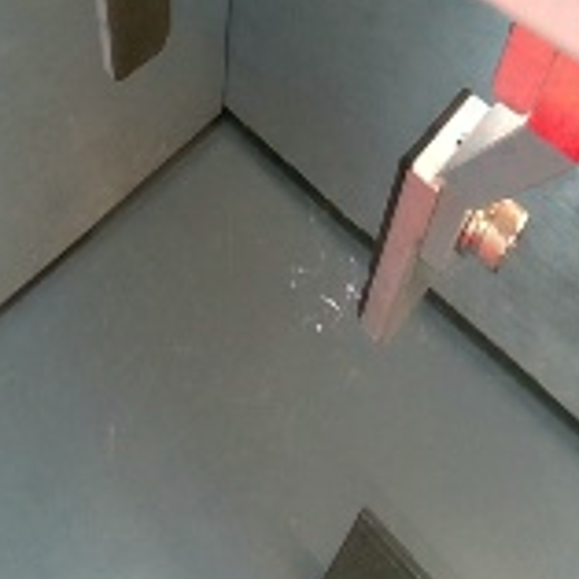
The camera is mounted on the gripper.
Between the point at [5, 337] and the point at [215, 215], the greater distance from the camera belongs to the point at [215, 215].
The point at [130, 234] has a depth from the camera of 35.9 centimeters.
The direct distance between the point at [130, 234] and the point at [16, 108] works out to 8.9 centimeters.
As the crow flies, the point at [215, 215] to the point at [5, 337] is 14.1 centimeters.
The distance between the camera and the point at [389, 31] comes out to 36.5 centimeters.
From where the picture was taken, the point at [16, 108] is about 31.9 centimeters away.
